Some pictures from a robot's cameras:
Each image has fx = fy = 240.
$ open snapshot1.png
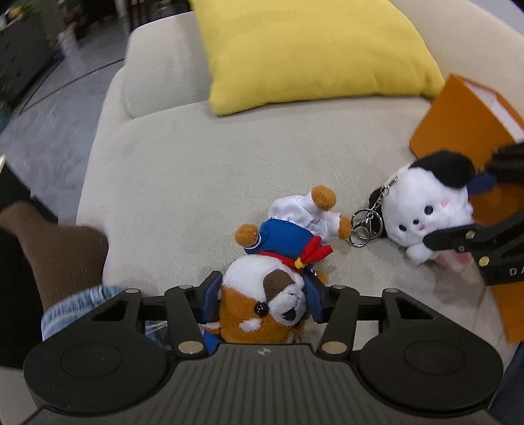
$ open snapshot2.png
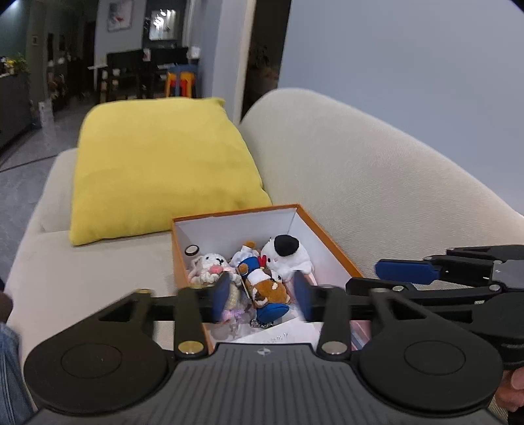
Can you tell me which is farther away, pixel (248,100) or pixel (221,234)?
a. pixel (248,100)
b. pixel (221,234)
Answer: a
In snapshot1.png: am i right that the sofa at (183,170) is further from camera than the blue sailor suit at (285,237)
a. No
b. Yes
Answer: b
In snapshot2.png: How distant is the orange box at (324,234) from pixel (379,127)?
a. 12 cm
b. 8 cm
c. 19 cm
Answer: c
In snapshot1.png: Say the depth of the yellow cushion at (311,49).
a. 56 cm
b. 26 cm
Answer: b
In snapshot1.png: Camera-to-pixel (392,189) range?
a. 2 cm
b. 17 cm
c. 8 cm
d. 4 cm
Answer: b
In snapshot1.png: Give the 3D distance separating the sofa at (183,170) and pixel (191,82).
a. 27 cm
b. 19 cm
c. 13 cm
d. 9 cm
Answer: b
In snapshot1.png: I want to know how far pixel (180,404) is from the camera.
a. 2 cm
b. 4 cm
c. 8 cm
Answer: b
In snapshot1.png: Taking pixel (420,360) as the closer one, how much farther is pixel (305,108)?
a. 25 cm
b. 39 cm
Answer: a
